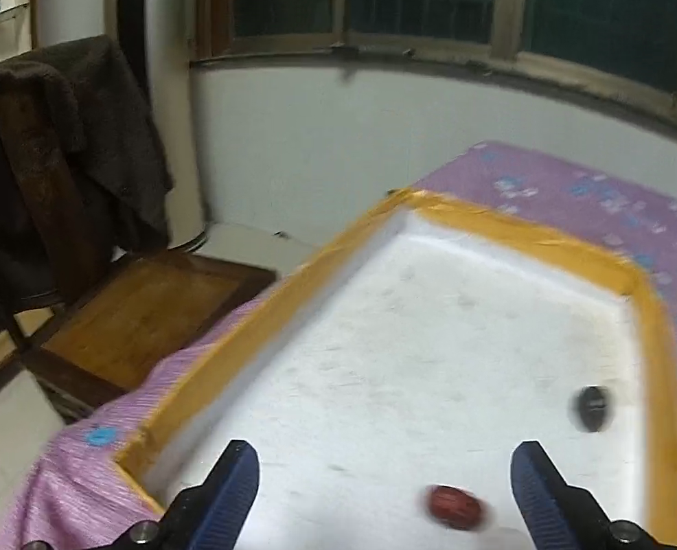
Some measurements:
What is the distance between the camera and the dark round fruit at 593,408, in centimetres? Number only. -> 19
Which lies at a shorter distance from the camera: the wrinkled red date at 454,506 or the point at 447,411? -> wrinkled red date at 454,506
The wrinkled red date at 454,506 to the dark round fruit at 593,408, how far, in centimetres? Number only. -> 10
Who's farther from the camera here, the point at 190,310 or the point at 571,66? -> point at 571,66
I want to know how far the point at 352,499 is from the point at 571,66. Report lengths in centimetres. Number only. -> 146
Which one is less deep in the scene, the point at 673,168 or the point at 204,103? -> point at 673,168
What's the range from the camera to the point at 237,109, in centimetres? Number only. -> 172
